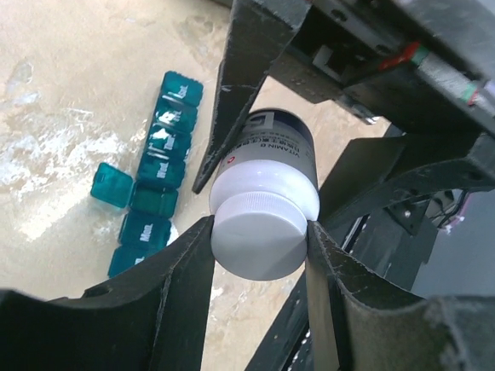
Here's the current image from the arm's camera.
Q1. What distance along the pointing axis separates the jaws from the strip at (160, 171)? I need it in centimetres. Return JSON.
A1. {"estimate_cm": 11.8}

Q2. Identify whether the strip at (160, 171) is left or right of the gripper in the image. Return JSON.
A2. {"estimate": "left"}

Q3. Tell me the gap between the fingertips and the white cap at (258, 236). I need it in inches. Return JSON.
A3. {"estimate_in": 0.8}

